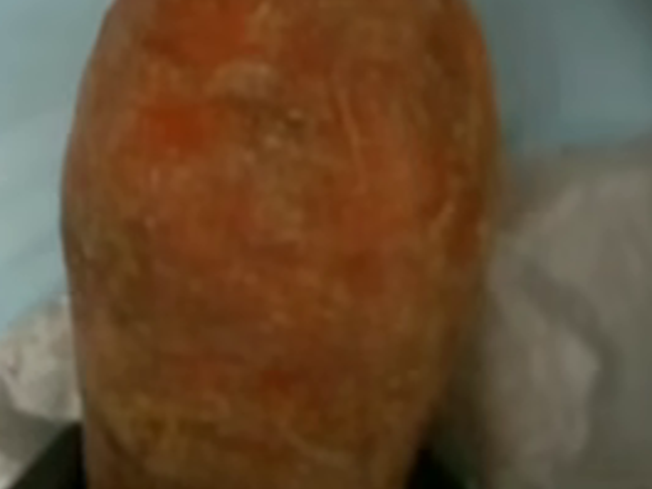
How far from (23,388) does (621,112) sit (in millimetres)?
75

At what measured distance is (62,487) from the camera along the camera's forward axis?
7.7cm

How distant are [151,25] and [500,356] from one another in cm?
5.1

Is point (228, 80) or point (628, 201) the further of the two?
point (628, 201)

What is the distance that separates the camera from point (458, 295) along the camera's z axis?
0.205ft

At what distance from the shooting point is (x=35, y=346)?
0.090 meters

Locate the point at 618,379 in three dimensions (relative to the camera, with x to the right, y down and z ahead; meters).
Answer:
(0.030, 0.014, 0.088)

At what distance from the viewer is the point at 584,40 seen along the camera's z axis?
0.300 feet

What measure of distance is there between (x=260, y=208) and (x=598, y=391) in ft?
0.164

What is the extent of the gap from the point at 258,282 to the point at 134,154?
0.041 feet

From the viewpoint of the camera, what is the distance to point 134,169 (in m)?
0.056

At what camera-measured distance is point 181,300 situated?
0.056m

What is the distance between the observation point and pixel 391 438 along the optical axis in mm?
64

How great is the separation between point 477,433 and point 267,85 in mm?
49

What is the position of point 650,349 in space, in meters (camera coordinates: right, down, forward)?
(0.033, 0.011, 0.088)

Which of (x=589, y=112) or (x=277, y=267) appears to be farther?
(x=589, y=112)

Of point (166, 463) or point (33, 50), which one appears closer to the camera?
point (166, 463)

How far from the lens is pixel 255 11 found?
0.057 m

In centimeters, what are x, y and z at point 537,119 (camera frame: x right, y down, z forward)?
(2.4, -1.5, 9.5)

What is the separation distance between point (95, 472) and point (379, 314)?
0.030 metres

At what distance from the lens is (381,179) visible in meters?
0.056
